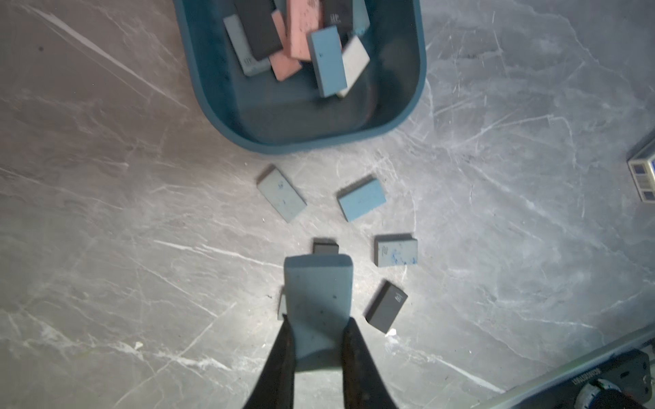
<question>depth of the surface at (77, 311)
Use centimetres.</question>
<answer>Approx. 19.9 cm.</answer>
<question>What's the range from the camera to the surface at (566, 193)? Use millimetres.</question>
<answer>Approx. 281 mm.</answer>
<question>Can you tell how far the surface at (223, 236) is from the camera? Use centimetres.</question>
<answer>Approx. 21.6 cm.</answer>
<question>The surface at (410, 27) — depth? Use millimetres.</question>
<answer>Approx. 172 mm.</answer>
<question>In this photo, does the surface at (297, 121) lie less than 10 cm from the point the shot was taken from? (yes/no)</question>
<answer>No.</answer>
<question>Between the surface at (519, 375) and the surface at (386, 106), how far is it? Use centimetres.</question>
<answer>Approx. 34.9 cm.</answer>
